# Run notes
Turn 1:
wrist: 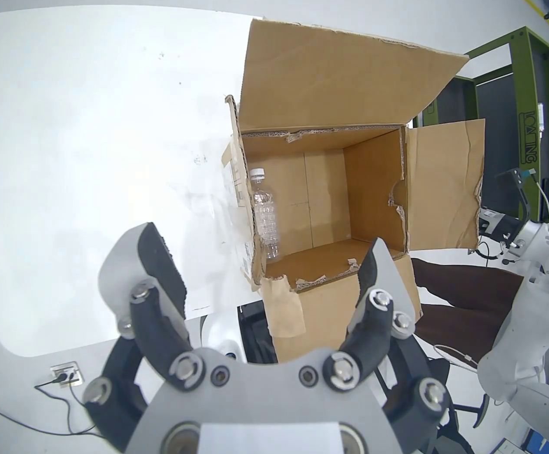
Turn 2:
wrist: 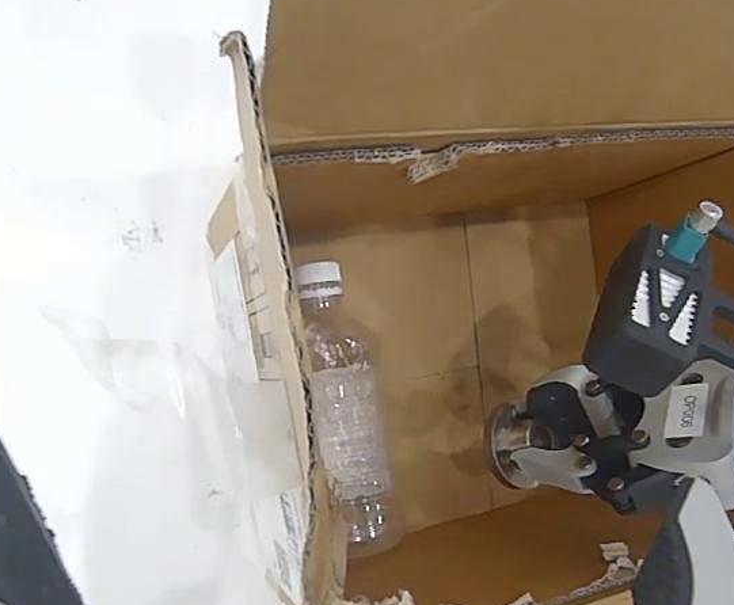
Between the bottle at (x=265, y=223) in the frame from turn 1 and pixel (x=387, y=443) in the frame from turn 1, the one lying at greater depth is the bottle at (x=265, y=223) in the frame from turn 1.
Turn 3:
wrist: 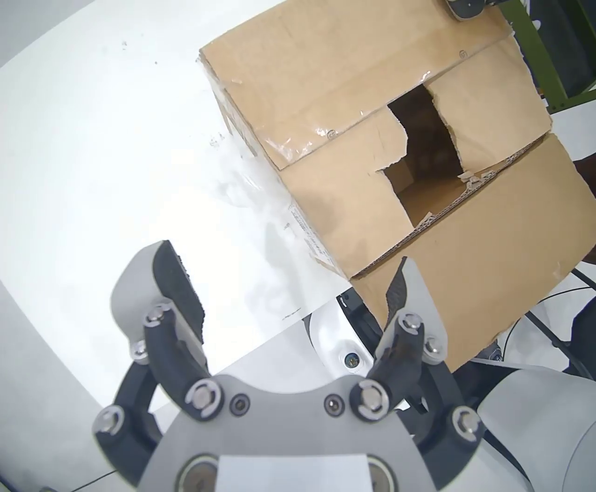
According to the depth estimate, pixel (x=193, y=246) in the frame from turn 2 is forty-three centimetres from the camera.
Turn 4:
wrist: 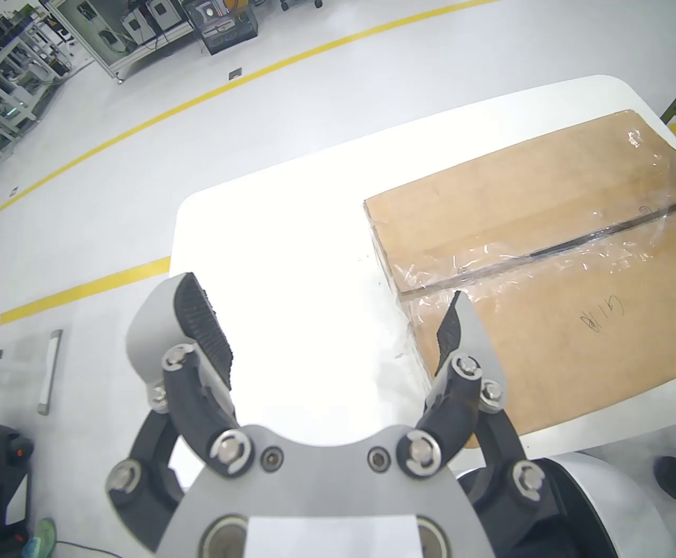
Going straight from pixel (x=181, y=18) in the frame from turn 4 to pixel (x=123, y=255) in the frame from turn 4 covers two hundred thirty-one centimetres.
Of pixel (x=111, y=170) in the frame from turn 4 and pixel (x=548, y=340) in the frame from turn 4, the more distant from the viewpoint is pixel (x=111, y=170) in the frame from turn 4.
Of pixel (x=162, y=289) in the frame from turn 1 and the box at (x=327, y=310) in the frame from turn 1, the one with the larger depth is the box at (x=327, y=310) in the frame from turn 1.
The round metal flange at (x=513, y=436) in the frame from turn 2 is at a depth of thirty-nine centimetres.
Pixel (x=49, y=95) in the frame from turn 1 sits twenty-nine centimetres from the camera.
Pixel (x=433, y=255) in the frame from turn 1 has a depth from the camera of one hundred sixty-nine centimetres.
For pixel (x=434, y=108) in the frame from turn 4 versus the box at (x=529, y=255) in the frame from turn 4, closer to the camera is the box at (x=529, y=255) in the frame from turn 4.
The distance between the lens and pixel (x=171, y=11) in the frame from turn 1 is thirty-five centimetres.
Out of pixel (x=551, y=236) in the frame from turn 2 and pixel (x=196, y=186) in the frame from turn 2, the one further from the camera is pixel (x=551, y=236) in the frame from turn 2.
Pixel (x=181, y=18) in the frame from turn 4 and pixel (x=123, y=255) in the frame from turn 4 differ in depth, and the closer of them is pixel (x=123, y=255) in the frame from turn 4.
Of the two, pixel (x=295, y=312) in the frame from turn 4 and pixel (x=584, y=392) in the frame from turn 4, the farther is pixel (x=295, y=312) in the frame from turn 4.
